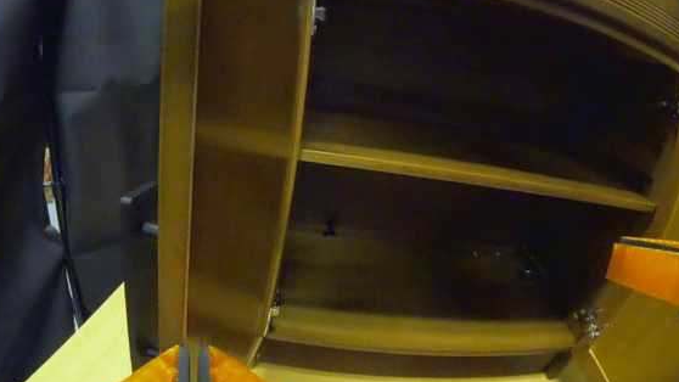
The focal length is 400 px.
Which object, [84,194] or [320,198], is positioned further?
[320,198]

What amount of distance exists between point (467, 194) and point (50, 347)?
96.5 cm

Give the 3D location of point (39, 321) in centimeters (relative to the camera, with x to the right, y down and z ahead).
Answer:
(-57.9, 32.5, 57.8)

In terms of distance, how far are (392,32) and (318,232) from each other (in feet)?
1.430

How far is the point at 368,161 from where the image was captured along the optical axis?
0.382 meters

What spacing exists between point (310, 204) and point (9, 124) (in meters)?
0.547

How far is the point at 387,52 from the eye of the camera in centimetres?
60.7

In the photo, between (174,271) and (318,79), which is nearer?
(174,271)

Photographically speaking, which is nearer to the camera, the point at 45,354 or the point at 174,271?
the point at 174,271

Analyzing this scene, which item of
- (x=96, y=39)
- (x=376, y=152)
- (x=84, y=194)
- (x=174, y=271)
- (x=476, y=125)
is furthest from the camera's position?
(x=476, y=125)

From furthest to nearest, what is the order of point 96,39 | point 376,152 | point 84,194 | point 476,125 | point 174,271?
point 476,125 > point 84,194 > point 96,39 > point 376,152 > point 174,271

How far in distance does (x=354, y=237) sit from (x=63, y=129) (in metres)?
0.578

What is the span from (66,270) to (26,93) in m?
0.419

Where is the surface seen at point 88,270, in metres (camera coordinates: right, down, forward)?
(-0.484, 0.191, 0.640)

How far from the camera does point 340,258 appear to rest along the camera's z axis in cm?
68.1

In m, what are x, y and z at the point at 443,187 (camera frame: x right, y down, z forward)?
(0.207, -0.005, 0.749)

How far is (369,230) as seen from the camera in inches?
30.54

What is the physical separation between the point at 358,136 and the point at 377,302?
0.942ft

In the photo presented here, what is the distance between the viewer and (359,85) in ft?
2.062

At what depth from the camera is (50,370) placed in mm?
370

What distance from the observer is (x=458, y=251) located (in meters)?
0.777

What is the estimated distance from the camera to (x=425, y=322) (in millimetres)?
544

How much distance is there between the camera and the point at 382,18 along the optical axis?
1.904 ft
